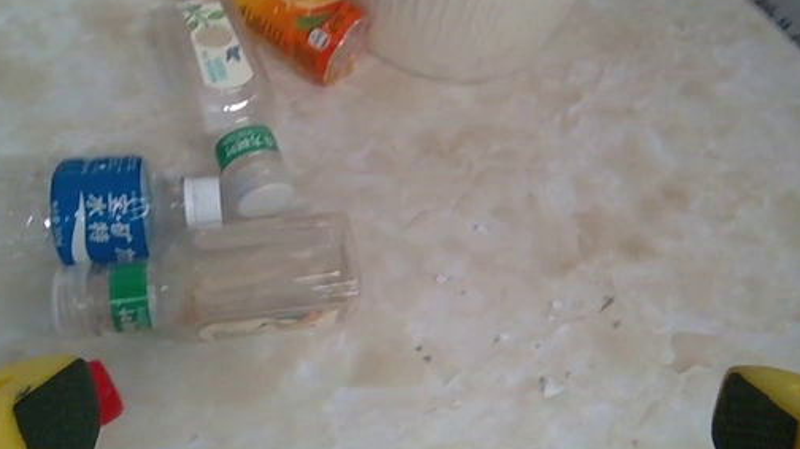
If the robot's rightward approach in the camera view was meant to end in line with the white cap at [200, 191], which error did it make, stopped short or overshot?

overshot

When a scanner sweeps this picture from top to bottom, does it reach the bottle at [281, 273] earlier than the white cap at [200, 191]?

no

